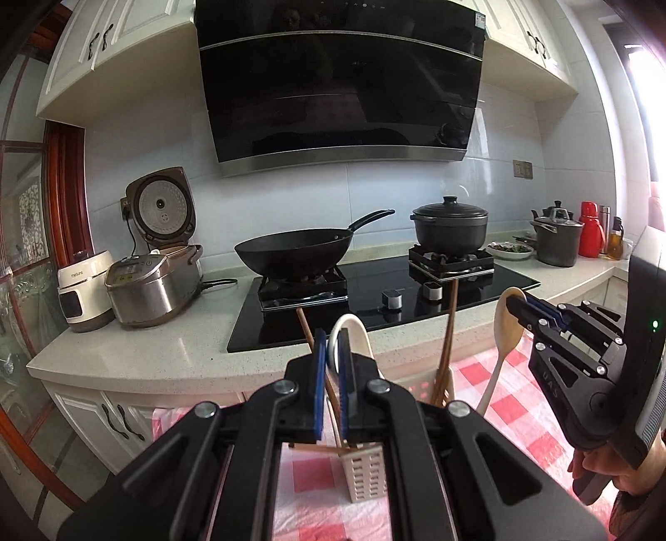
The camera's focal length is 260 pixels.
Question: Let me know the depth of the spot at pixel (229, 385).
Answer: Maybe 38.3 cm.

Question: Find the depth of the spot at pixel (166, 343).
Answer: Its depth is about 48.5 cm.

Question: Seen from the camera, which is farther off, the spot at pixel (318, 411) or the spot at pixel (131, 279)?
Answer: Looks like the spot at pixel (131, 279).

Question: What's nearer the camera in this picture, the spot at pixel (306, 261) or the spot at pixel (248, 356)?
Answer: Looks like the spot at pixel (248, 356).

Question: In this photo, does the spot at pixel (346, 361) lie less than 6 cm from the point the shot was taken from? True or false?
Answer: false

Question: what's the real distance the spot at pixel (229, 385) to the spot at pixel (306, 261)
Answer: I'd say 31.0 cm.

